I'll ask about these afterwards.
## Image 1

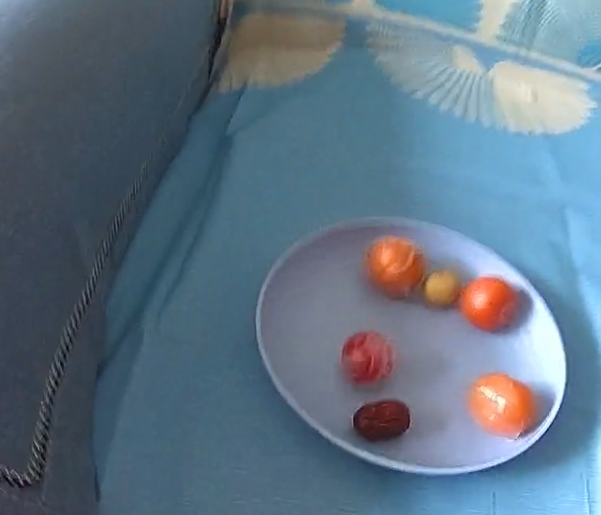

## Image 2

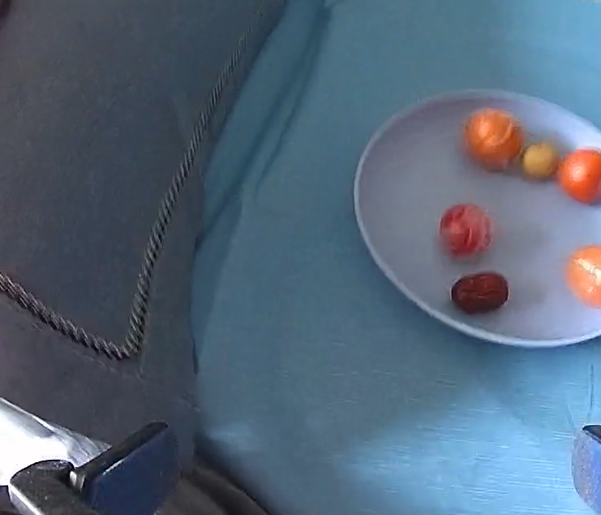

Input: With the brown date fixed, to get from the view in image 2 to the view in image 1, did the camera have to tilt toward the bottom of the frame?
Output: No.
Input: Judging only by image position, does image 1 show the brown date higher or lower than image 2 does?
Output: Lower.
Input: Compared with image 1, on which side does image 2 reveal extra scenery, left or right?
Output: Left.
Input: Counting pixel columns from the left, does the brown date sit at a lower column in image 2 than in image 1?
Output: No.
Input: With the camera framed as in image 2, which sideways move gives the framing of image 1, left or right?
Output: Right.
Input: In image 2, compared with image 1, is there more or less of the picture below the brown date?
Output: More.
